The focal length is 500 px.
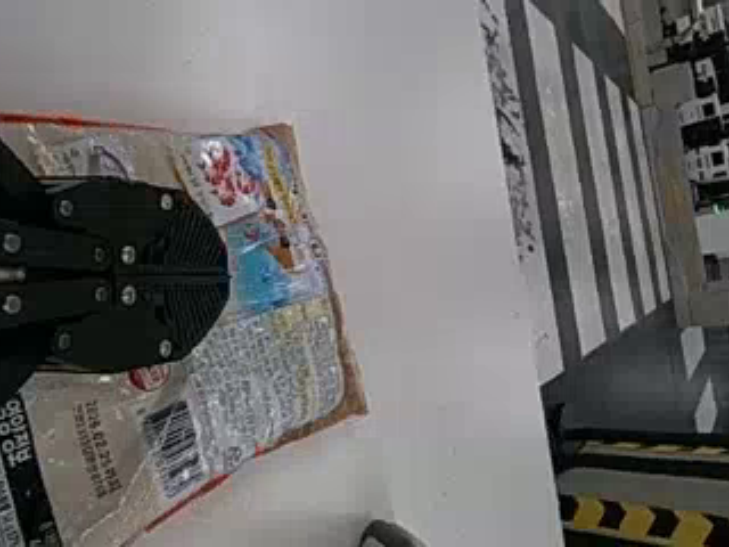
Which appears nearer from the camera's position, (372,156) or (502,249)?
(372,156)

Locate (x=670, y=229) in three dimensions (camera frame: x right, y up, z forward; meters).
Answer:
(3.700, 0.537, 5.814)

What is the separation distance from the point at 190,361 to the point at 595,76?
477.8cm

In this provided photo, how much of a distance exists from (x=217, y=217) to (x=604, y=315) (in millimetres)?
3622

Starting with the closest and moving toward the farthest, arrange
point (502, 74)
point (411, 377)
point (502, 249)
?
point (411, 377) → point (502, 249) → point (502, 74)

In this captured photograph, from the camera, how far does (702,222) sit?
708.5 centimetres

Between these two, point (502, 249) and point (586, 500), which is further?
point (586, 500)

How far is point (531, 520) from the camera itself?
0.491 metres

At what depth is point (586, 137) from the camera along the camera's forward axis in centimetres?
367.3

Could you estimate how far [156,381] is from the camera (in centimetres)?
18.4

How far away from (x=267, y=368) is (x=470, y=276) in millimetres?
283

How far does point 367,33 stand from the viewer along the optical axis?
1.307 ft

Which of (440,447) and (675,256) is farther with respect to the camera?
(675,256)

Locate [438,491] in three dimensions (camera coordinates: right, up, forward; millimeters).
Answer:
(57, -168, 380)

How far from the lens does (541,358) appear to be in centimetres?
243.4

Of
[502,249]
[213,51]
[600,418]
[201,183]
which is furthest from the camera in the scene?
[600,418]

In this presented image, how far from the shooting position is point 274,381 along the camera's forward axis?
0.734 feet

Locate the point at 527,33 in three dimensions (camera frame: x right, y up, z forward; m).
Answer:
(0.996, 1.471, 2.969)

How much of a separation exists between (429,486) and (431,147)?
0.285 m

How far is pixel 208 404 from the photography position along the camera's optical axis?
19.7 centimetres

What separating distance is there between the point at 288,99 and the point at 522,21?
312.1 cm

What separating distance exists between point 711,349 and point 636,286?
4828mm

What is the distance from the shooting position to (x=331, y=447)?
0.305 metres
